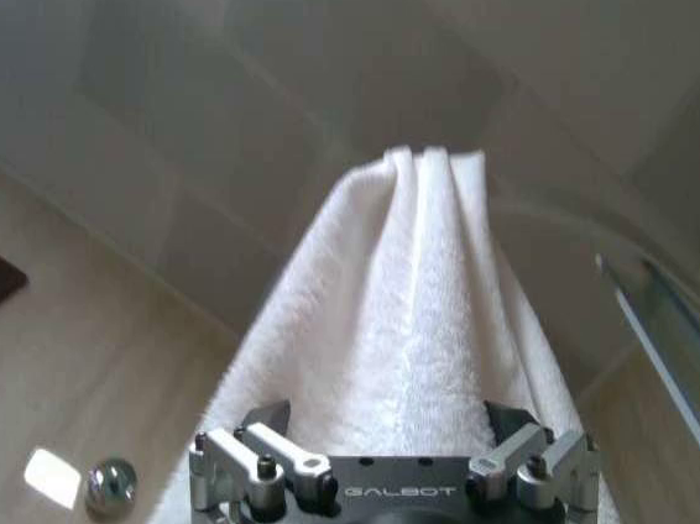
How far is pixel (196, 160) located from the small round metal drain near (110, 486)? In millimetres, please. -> approx. 615 millimetres
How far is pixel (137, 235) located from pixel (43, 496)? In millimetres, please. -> approx. 575 millimetres
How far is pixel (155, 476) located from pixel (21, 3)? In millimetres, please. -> approx. 928 millimetres
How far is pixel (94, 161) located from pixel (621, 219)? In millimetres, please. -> approx. 1264 millimetres
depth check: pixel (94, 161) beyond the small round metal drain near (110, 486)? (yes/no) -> yes
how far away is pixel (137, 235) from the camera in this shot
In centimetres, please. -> approx. 121.5 centimetres
